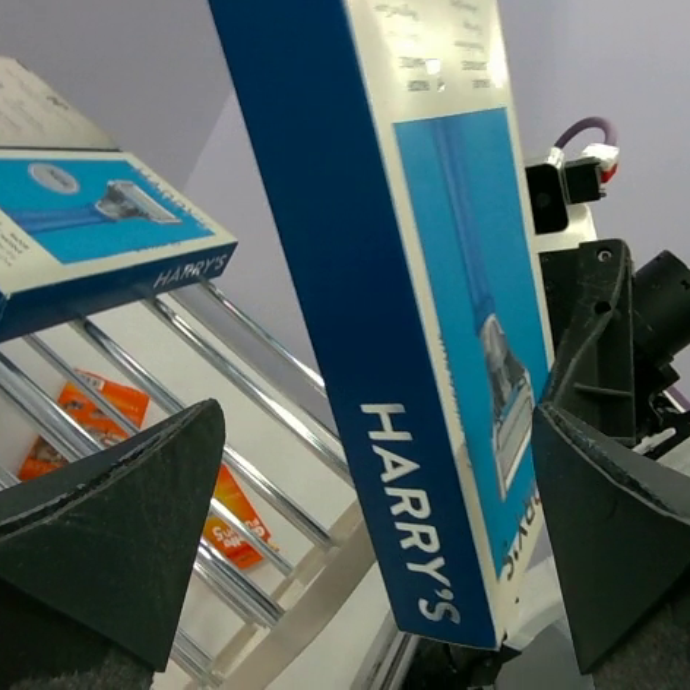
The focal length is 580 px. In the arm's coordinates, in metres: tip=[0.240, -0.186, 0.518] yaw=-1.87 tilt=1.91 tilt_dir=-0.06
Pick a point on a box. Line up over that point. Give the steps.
Box: at (431, 325)
Where the gripper would land: (379, 411)
Offset right in the image: about -0.001 m
Offset up in the image: about 0.005 m
Image right, in the arm's axes = (cos(yaw), sin(yaw)) = (cos(-1.87), sin(-1.87)) = (-0.295, -0.956)
Image up, in the arm's axes = (-sin(yaw), cos(yaw)) = (0.956, -0.295)
Move = offset right * image right + offset up * image up = -0.001 * (-0.295, -0.956) + 0.005 * (0.956, -0.295) = (0.005, -0.001) m
Goal = tip + move = (0.240, -0.186) + (0.005, -0.001) = (0.245, -0.187) m
Length of the move = sqrt(0.005^2 + (-0.001)^2) = 0.005 m
Lined up before the move (within 0.02 m)? 0.005 < 0.02, so yes
